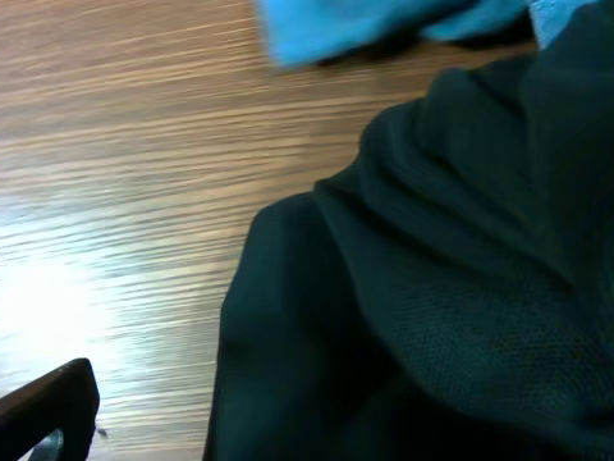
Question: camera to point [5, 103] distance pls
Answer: About 168 millimeters from the camera.

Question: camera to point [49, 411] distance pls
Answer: About 76 millimeters from the camera.

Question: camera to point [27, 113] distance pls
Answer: About 166 millimeters from the camera.

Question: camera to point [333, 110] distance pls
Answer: About 152 millimeters from the camera.

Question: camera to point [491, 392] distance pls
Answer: About 78 millimeters from the camera.

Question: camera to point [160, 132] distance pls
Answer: About 159 millimeters from the camera.

